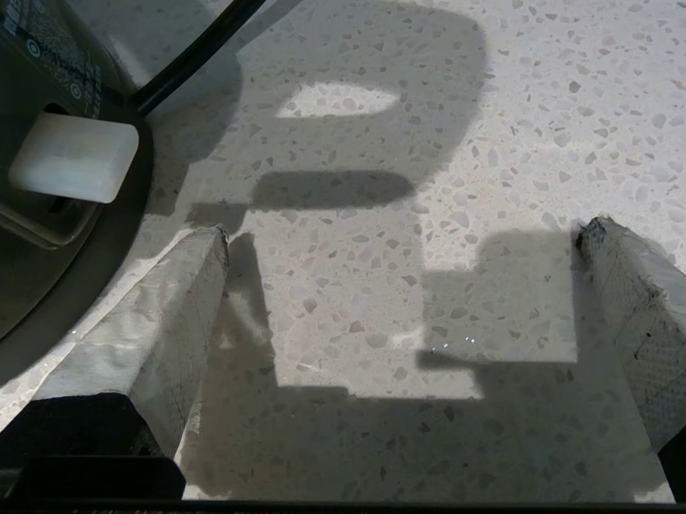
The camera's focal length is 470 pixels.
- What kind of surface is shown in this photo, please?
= A pale, speckled countertop
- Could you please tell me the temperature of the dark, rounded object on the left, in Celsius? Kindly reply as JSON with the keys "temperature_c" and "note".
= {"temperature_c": null, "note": "The temperature can't be determined from a photo."}
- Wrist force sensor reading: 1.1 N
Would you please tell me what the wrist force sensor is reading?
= The wrist force sensor is reading 1.1 N.
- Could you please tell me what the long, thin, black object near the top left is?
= A power cord or cable
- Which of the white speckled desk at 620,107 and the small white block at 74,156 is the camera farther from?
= white speckled desk
